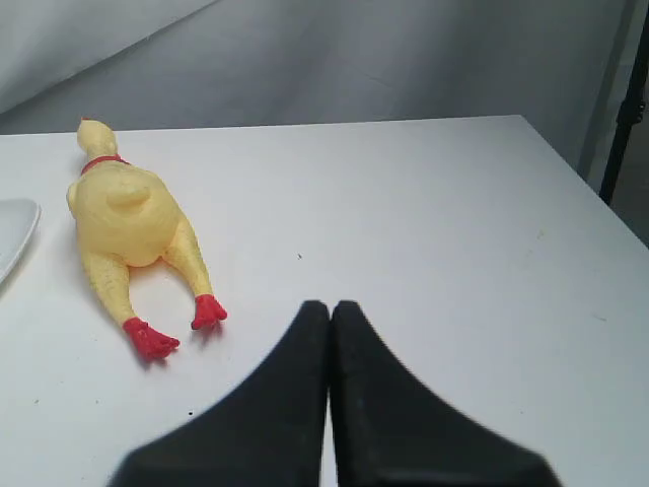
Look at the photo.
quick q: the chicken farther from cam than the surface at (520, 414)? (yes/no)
yes
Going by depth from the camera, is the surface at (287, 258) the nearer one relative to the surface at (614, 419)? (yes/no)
no
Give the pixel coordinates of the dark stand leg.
(624, 112)
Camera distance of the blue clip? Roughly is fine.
no blue clip visible
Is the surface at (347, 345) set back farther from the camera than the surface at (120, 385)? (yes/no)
no
